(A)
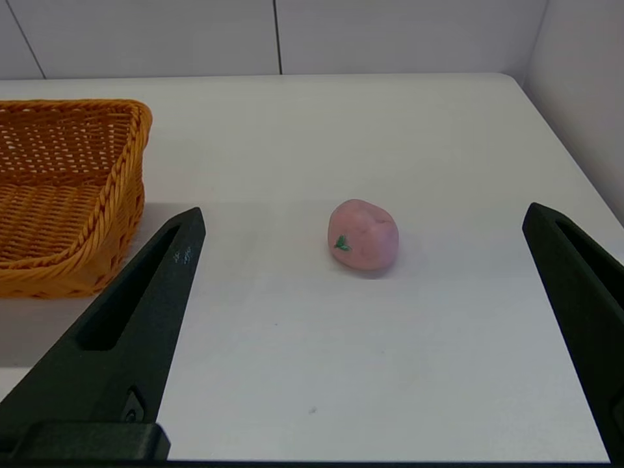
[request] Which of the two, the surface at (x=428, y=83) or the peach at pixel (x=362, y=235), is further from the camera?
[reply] The surface at (x=428, y=83).
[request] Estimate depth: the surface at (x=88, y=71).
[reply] 0.674 metres.
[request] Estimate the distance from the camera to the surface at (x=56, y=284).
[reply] 0.298 metres.
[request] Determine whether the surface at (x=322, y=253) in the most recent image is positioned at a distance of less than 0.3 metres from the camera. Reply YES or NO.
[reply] NO.
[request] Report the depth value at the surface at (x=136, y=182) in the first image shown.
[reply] 0.346 metres.
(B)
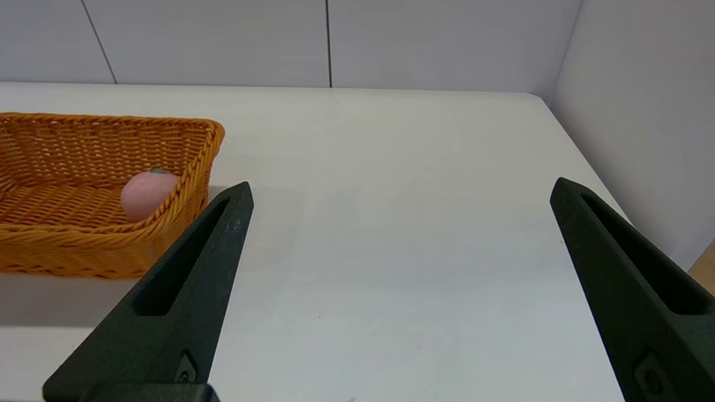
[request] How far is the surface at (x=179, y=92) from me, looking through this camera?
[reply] 0.668 metres.
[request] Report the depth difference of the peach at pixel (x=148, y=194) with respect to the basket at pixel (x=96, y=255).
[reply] 0.078 metres.
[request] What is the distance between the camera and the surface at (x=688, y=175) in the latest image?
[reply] 0.365 metres.
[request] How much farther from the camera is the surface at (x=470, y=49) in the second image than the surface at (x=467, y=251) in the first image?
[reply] 0.277 metres.
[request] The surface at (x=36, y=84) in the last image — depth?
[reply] 0.706 metres.
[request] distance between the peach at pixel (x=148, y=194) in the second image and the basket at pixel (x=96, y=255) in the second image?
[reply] 0.091 metres.
